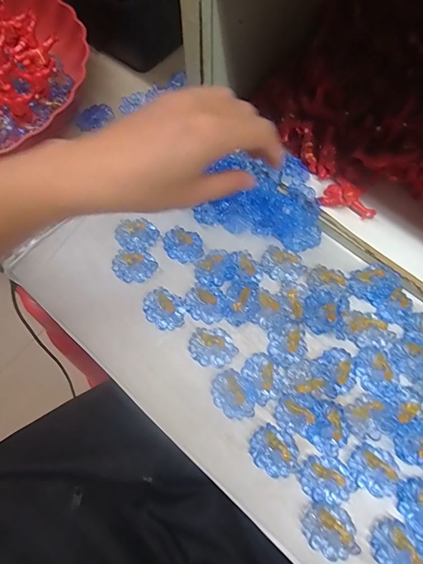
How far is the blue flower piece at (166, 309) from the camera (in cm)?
30.5
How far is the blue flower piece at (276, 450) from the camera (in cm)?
26.5
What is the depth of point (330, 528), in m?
0.241
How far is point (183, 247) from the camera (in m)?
0.323
